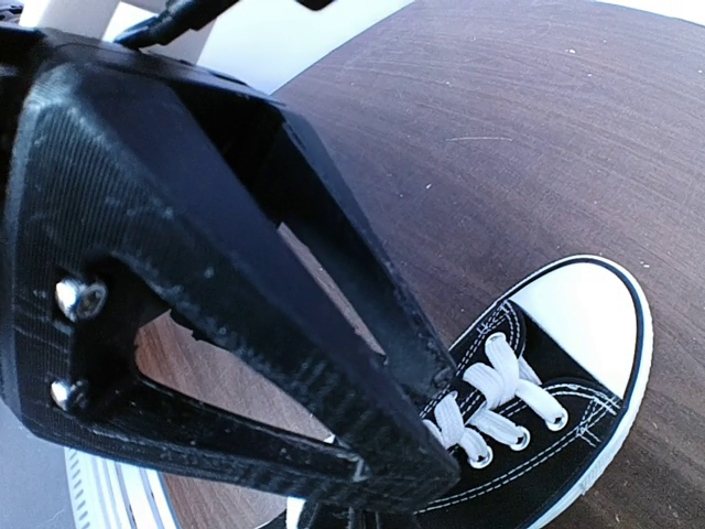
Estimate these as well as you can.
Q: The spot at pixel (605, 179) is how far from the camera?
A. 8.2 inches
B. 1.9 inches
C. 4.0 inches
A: A. 8.2 inches
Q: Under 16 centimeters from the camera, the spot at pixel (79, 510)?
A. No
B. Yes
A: A. No
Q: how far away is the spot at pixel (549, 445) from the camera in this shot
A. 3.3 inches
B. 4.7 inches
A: B. 4.7 inches
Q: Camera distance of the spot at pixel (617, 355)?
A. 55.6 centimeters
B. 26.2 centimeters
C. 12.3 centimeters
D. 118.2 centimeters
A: C. 12.3 centimeters
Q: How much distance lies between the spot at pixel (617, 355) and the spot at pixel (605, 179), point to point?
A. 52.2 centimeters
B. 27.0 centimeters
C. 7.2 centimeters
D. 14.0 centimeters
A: D. 14.0 centimeters
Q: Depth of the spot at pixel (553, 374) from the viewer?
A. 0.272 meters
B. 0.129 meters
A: B. 0.129 meters
